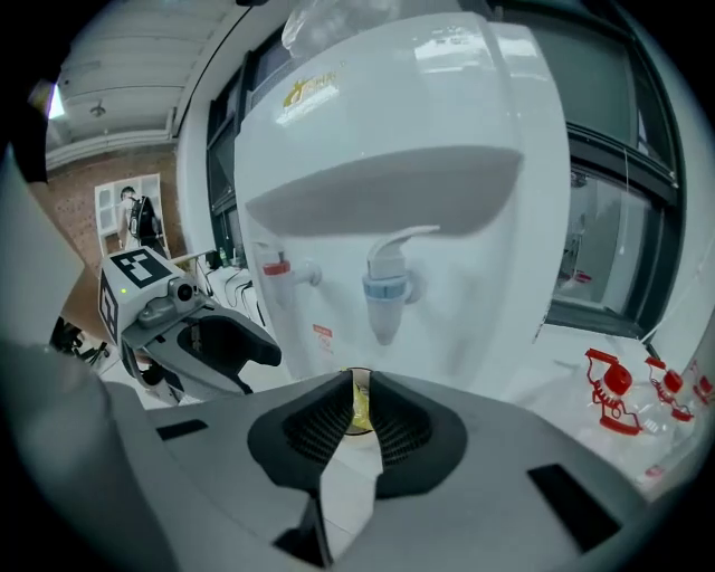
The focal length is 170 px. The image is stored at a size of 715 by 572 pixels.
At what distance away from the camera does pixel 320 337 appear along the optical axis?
23.1cm

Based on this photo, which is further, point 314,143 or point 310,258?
point 310,258

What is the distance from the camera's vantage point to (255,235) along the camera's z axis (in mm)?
187

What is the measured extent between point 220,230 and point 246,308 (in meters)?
1.422

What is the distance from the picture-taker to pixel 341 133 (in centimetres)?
8.3

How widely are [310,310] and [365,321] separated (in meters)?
0.087

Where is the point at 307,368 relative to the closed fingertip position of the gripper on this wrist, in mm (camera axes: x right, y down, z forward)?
(-85, 90, 172)

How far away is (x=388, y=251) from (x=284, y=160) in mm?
117

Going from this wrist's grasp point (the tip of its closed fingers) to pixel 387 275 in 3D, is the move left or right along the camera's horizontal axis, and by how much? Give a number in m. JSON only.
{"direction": "right", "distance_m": 0.024}

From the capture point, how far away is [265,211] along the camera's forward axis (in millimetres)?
166

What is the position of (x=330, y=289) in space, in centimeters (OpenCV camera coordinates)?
(-3.2, 0.2, 18.6)

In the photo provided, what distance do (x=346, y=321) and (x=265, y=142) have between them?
20.1 cm

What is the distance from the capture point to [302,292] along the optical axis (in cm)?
21.4

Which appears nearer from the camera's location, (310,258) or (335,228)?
(335,228)

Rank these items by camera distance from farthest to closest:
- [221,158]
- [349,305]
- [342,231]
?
[221,158]
[349,305]
[342,231]

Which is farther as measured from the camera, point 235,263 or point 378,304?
point 235,263

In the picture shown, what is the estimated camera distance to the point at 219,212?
1554mm

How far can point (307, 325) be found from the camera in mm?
236

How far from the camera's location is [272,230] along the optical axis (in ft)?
0.619

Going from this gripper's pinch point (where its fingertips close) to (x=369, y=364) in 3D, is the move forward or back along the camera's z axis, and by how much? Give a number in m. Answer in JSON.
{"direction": "forward", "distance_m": 0.086}

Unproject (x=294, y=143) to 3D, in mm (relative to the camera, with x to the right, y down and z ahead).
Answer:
(-49, -111, 101)

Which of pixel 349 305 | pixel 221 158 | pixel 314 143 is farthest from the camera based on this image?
pixel 221 158

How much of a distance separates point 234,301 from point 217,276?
0.542 m

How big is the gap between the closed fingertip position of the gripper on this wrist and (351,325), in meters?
0.081

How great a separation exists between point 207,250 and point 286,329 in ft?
8.089

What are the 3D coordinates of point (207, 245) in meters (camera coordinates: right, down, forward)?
(-1.984, -0.562, 1.734)

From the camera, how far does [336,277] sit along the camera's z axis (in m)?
0.174
